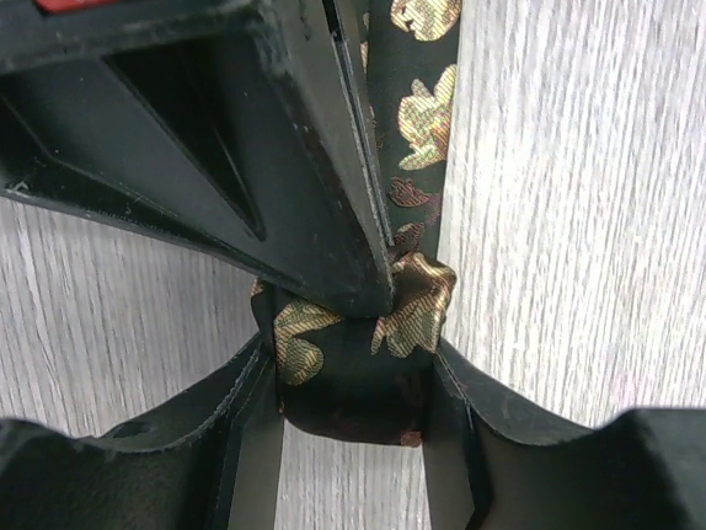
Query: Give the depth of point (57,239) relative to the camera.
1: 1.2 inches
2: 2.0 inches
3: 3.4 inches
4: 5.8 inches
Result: 4
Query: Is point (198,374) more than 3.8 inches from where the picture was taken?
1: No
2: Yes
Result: 2
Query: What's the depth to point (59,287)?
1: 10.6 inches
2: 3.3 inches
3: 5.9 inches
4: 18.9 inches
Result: 3
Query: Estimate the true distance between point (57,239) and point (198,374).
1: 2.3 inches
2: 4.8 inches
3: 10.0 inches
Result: 1
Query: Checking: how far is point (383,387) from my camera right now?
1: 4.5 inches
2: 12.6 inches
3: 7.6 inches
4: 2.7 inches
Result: 1
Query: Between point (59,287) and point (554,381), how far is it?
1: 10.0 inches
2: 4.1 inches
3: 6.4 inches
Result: 3
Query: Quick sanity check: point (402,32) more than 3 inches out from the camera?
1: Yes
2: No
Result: 1
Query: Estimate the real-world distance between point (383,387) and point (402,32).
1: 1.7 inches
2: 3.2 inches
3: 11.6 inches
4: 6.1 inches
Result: 2
